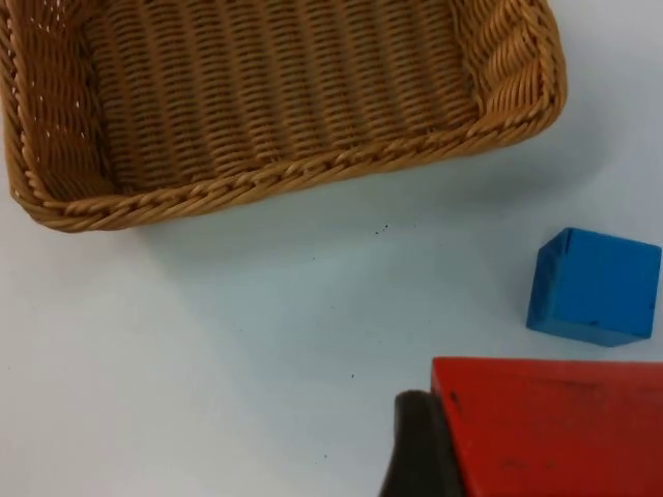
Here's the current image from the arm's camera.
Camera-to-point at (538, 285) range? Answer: 35.6 cm
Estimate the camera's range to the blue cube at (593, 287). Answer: 32.0 cm
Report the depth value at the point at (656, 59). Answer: 40.1 cm
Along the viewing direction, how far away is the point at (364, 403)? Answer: 35.7 cm
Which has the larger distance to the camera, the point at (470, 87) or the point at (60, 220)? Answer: the point at (470, 87)
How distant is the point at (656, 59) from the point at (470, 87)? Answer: 12.2 cm
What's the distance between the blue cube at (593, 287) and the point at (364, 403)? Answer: 13.7 cm
